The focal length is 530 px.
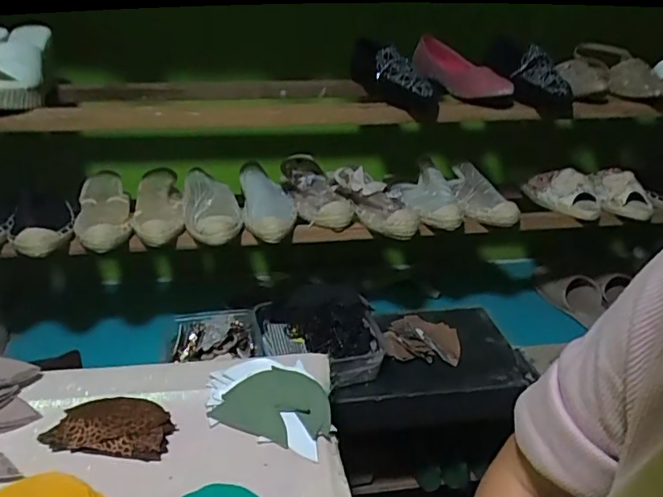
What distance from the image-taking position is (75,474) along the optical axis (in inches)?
22.61

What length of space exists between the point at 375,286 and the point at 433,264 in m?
0.16

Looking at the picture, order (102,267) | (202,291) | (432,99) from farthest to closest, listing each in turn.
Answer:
(202,291) → (102,267) → (432,99)

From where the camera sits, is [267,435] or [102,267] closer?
[267,435]

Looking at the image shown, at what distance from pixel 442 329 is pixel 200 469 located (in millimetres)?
559

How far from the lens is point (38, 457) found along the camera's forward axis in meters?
0.59

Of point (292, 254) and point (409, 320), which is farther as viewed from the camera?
point (292, 254)

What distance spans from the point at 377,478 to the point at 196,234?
0.69m

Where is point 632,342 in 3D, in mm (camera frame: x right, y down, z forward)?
(149, 47, 264)

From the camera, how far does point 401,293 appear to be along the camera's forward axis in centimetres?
120.1

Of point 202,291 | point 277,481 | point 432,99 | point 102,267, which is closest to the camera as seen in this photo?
point 277,481

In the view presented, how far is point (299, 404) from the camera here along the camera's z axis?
2.153 feet

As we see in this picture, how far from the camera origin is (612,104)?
33.14 inches

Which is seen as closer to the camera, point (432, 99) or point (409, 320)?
point (432, 99)

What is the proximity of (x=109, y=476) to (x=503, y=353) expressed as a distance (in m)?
0.69

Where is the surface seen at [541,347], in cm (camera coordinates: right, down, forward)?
(38.5, 18.2, 97.8)

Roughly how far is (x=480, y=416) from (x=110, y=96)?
0.81 meters

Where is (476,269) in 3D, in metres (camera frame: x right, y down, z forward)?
(0.356, 0.050, 1.310)

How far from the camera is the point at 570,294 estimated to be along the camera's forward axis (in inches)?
44.51

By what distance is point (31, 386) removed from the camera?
66.5 cm

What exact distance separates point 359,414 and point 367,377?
6.0 centimetres

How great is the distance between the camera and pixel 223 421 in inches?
25.64

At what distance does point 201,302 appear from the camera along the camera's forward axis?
1.24 meters
